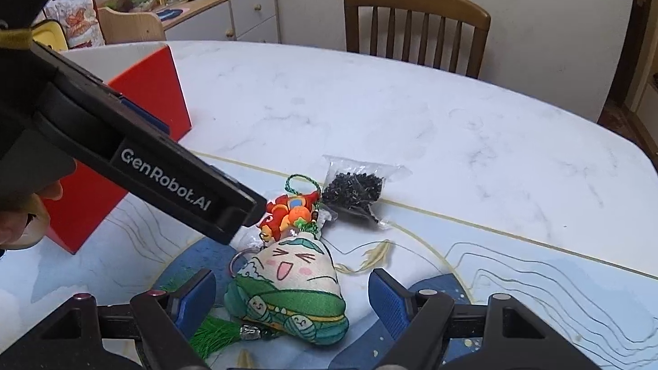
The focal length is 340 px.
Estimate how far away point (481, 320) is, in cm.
7.9
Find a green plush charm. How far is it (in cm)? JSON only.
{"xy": [287, 289], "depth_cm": 18.7}
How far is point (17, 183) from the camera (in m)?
0.113
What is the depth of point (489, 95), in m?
0.404
